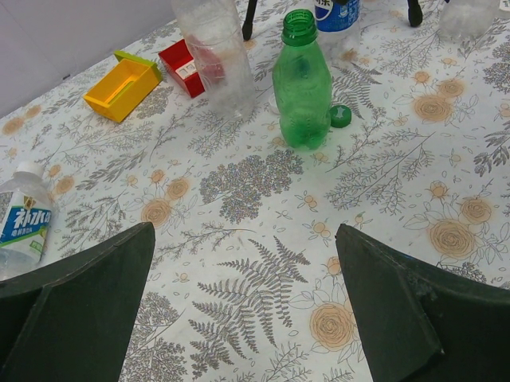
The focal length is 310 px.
Relative to the jaws, the side-to-side position of the green plastic screw cap located at <340, 113> is 11.5 centimetres to the right.
To line up with the green bottle, the gripper must shift right.
The side offset from the fingertips to the white cap located at <27, 166> works out to 29.1 centimetres to the left.
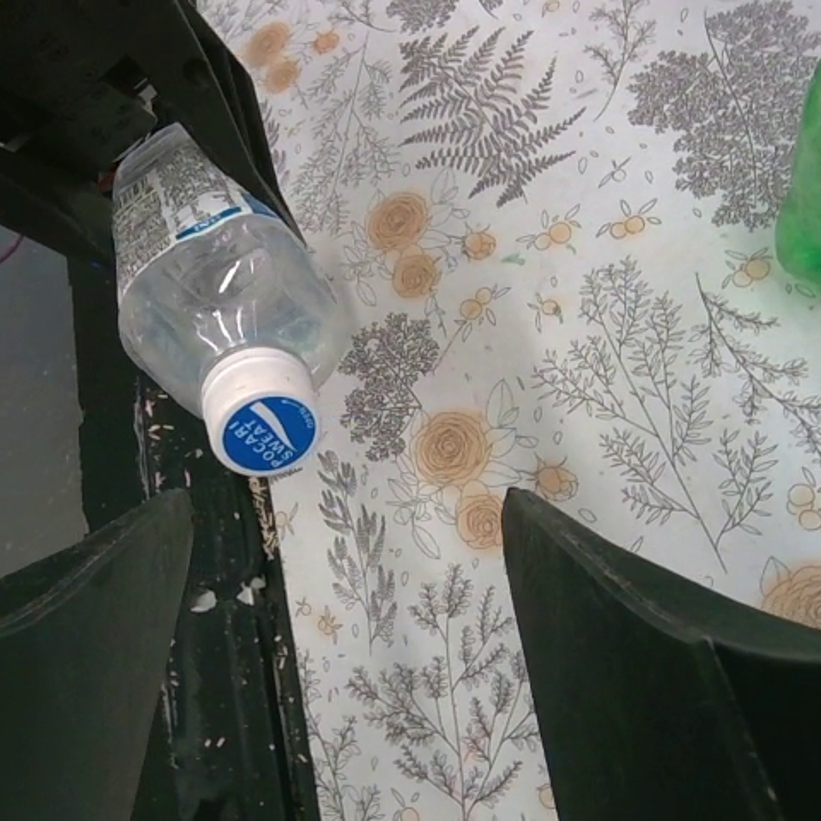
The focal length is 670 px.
Relative to the jaws, the side-to-side position of the white cap is 2.2 centimetres to the left.
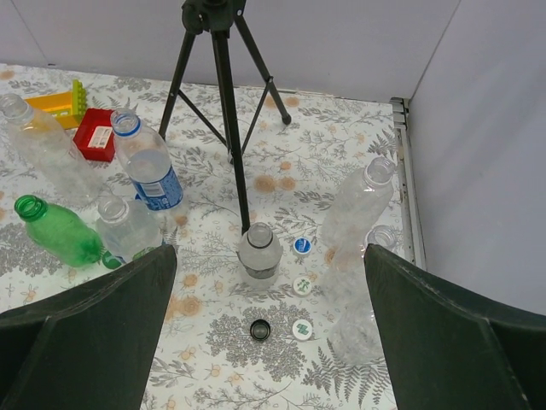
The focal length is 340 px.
Relative to the jaws, the side-to-side position of the white cap located at <302, 329> is 4.2 centimetres to the right.
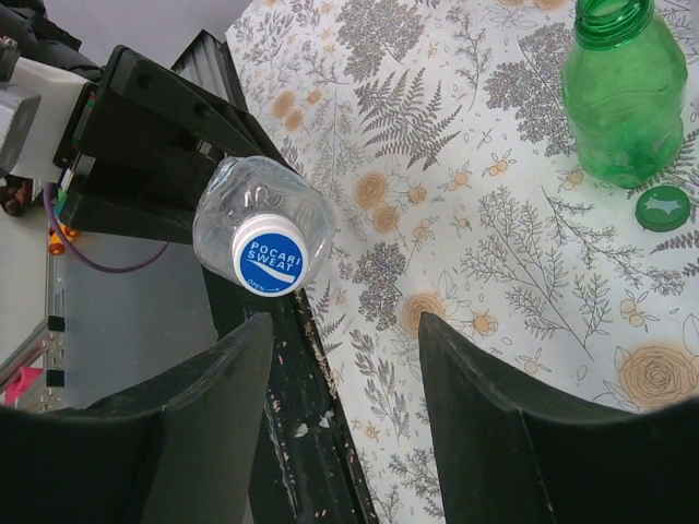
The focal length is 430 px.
Relative to the jaws, the side-to-side position of the white cap located at <270, 251> is 2.9 centimetres to the left.
